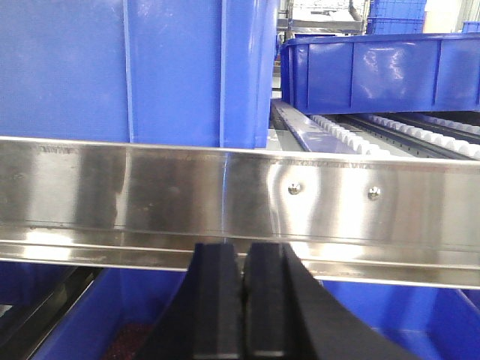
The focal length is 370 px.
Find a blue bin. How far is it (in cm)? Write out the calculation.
Location: (417, 71)
Edge pixels: (380, 35), (381, 111)
Apparent size = √((381 - 380)² + (111 - 35)²) = 76 px
Actual size ≈ 17.4 cm
Depth = focal length × actual size / apparent size = 370 × 17.4 / 76 = 84.7 cm
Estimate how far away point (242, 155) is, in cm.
26.1
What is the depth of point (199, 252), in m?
0.10
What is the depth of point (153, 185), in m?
0.27
